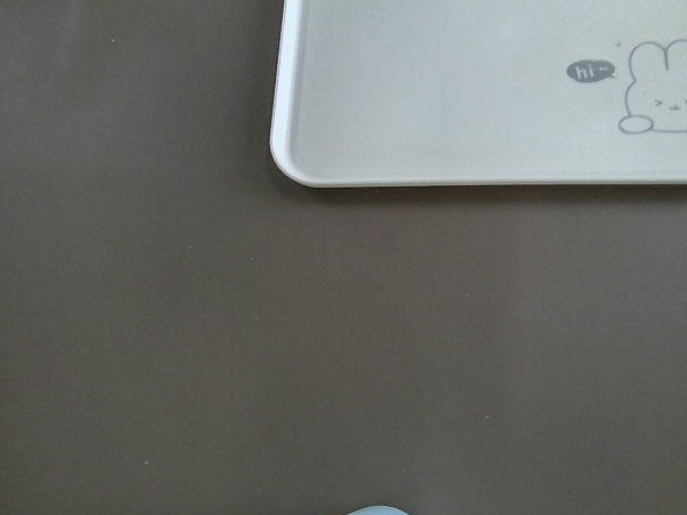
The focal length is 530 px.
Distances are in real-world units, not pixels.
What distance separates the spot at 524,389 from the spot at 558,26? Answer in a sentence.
The segment joining the spot at 524,389 and the spot at 558,26 has a length of 233 mm.
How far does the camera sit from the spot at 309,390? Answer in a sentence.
The estimated depth of the spot at 309,390 from the camera is 315 mm.
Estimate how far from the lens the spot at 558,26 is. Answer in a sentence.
The z-distance from the camera to the spot at 558,26 is 344 mm.
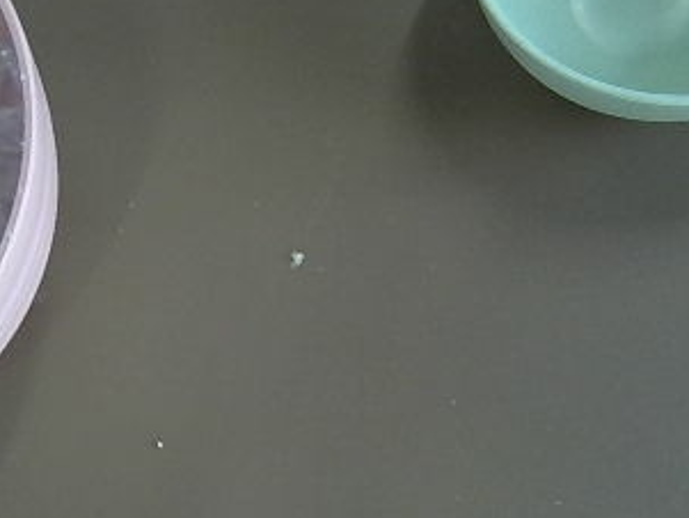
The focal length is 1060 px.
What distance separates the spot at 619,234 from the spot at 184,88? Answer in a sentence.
The segment joining the spot at 619,234 and the spot at 184,88 has a length of 168 mm.
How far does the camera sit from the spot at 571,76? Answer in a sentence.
The estimated depth of the spot at 571,76 from the camera is 328 mm.
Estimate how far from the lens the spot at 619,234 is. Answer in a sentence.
The z-distance from the camera to the spot at 619,234 is 373 mm.
